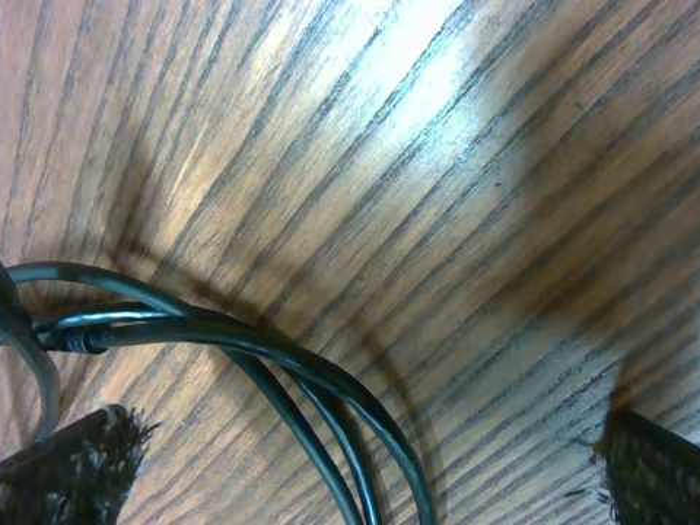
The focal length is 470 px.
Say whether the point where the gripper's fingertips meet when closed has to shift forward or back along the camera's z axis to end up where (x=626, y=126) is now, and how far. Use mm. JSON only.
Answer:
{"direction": "back", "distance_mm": 23}

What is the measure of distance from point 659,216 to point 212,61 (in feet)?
0.28

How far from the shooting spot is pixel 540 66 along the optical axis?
0.240ft

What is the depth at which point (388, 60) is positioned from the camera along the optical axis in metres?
0.08

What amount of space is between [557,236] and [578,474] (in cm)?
5.5

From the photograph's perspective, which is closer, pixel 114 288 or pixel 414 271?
pixel 414 271

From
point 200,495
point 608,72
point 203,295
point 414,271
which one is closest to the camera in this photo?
point 608,72

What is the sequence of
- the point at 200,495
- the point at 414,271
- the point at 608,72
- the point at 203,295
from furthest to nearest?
1. the point at 200,495
2. the point at 203,295
3. the point at 414,271
4. the point at 608,72

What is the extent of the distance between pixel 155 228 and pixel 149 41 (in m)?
0.04

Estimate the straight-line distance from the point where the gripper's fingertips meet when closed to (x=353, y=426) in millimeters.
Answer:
21

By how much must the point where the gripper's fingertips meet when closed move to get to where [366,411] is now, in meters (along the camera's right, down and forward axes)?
(-0.002, -0.001, 0.011)

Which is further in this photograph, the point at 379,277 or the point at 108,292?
the point at 108,292

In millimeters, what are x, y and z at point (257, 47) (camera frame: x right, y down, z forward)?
(-17, -40, 88)

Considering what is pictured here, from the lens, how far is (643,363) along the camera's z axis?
0.279 feet

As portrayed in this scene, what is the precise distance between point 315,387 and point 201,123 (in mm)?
63

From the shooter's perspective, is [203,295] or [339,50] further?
[203,295]

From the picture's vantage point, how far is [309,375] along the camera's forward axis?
0.350 feet

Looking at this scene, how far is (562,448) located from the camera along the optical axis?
9.8cm

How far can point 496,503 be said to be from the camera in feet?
0.36

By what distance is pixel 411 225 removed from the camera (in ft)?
0.30

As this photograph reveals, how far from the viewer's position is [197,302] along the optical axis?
11.7cm

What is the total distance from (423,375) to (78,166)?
0.306 feet

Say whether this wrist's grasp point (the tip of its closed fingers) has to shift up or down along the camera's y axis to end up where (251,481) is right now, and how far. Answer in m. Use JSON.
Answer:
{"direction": "down", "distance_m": 0.028}

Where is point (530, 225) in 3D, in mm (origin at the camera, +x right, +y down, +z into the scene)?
(32, -7, 83)

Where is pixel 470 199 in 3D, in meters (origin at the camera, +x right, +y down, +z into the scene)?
(0.022, -0.012, 0.085)

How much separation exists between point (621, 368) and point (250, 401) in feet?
0.29

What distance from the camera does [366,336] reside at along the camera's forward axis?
10.4 centimetres
